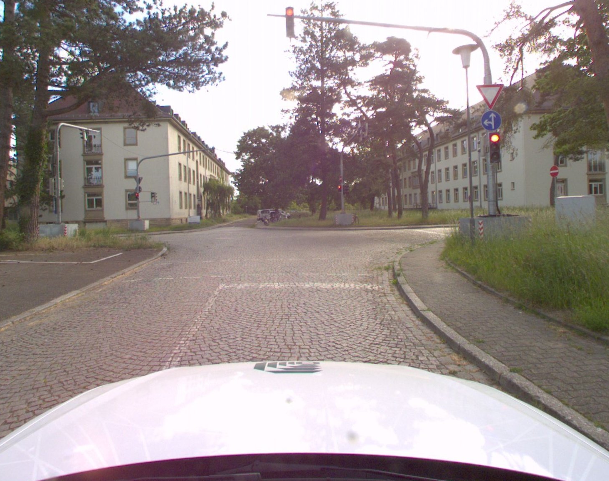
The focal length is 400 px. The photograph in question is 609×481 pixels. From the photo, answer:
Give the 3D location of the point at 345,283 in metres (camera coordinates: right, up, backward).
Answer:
(0.83, -0.86, -8.59)

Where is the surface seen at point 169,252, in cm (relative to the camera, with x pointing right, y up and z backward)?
(-515, -42, -1503)

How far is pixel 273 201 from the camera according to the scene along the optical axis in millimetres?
53438

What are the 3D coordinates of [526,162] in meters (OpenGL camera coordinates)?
(24.88, 8.75, -46.50)

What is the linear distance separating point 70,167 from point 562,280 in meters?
47.5

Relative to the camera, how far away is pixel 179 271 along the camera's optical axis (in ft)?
35.0

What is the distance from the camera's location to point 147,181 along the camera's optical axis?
4301 centimetres

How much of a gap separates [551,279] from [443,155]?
2612 inches

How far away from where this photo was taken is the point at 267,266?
1106cm

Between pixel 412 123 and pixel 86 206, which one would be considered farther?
pixel 86 206

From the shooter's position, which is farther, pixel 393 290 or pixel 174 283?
pixel 174 283

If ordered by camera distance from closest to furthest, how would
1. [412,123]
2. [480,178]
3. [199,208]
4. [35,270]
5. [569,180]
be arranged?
[35,270]
[412,123]
[569,180]
[480,178]
[199,208]

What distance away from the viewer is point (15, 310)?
6695 mm

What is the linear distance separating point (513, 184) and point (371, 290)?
48224mm

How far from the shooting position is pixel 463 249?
32.2ft

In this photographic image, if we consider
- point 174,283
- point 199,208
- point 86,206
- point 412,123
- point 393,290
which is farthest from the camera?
point 199,208

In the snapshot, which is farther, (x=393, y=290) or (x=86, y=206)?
(x=86, y=206)

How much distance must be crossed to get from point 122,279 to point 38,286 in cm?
188

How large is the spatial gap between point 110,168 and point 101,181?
6.64m

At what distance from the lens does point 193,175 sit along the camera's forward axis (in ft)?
189

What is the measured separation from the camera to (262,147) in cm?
5188

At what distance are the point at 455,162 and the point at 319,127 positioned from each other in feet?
111

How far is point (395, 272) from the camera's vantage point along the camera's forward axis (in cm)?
909
